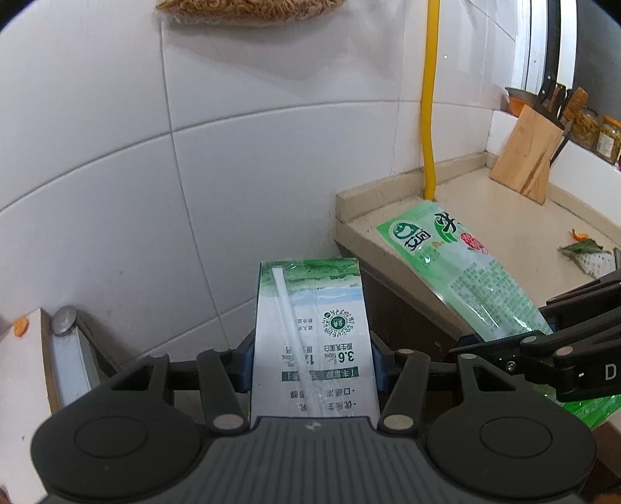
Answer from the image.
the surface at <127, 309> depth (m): 0.275
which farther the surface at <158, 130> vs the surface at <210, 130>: surface at <210, 130>
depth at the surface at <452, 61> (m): 0.386
